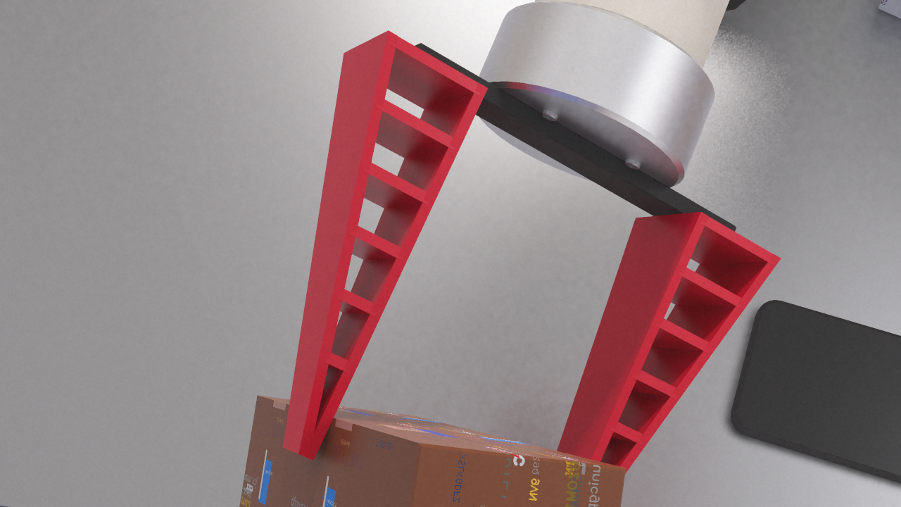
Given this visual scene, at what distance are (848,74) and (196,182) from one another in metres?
0.356

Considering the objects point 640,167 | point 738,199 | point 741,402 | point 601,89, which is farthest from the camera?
point 738,199

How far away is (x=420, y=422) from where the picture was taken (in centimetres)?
42.5

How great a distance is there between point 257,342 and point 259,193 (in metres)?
0.081

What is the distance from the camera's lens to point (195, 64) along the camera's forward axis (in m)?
0.695

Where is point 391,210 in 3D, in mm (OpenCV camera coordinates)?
(-19, -14, 401)

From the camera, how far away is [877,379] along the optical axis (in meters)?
0.624

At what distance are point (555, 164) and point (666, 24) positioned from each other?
0.073 metres

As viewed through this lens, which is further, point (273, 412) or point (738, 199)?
point (738, 199)

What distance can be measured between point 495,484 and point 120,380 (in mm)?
363

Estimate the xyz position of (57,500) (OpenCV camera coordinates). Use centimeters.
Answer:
(-19.3, 12.1, 62.0)

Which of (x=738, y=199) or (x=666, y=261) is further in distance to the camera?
(x=738, y=199)

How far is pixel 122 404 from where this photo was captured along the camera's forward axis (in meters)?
0.634

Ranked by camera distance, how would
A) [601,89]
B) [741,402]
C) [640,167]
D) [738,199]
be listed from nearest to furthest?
[601,89], [640,167], [741,402], [738,199]

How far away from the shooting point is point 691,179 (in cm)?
66.9

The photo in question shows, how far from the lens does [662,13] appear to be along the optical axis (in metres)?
0.399

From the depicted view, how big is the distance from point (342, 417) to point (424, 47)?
0.380 feet

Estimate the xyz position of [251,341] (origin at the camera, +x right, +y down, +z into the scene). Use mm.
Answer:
(-101, 45, 644)

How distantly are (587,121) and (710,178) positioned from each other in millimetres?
288

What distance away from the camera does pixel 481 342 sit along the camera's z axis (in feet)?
2.106

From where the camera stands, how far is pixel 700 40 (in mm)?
410

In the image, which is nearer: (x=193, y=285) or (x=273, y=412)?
(x=273, y=412)

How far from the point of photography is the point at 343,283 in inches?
14.66
